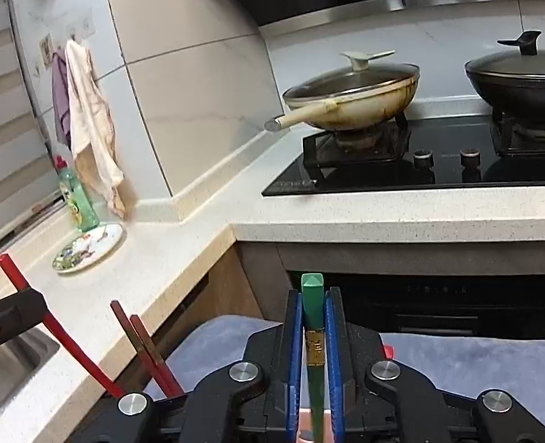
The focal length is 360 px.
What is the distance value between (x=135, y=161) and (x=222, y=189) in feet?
0.750

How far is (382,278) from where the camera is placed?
0.625m

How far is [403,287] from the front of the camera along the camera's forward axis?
61.6 cm

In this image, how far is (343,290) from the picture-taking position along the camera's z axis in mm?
683

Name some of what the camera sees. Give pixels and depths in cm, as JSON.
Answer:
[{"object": "stove", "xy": [446, 165], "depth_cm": 64.1}, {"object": "green chopstick", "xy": [313, 287], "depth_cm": 10.9}]

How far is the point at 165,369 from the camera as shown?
24.2cm

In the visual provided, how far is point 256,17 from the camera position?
3.150ft

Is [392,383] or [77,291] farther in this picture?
[77,291]

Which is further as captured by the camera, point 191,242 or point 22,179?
point 22,179

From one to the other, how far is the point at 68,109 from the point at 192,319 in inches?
21.77

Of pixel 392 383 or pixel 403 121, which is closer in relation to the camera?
pixel 392 383

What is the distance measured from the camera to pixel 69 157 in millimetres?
858

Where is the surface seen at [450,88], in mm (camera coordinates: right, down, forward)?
(507, -386, 894)

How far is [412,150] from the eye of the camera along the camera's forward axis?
2.474ft

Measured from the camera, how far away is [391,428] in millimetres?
60

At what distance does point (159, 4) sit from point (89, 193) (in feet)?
1.760

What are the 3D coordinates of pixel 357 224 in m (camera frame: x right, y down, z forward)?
(0.138, 0.004, 0.573)

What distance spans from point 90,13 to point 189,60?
276 millimetres
